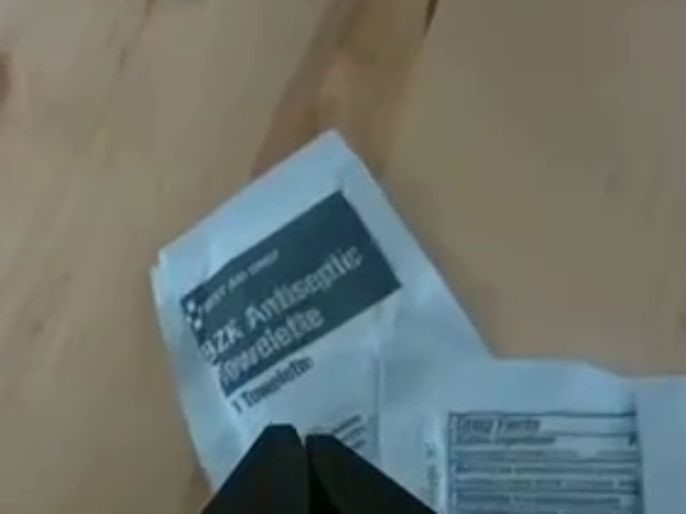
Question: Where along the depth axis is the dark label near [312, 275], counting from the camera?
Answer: 13.5 centimetres.

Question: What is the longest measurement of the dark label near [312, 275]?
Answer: 3.4 centimetres.

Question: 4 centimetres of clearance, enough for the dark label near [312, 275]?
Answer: Yes.

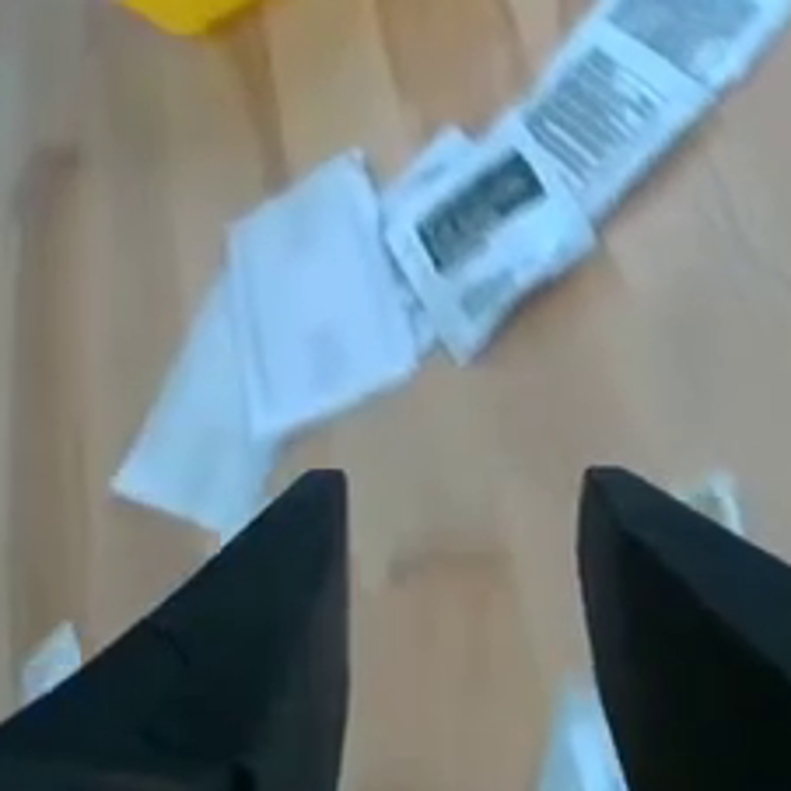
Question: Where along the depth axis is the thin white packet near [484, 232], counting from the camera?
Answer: 31.1 centimetres.

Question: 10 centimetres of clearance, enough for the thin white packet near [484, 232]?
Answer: Yes.

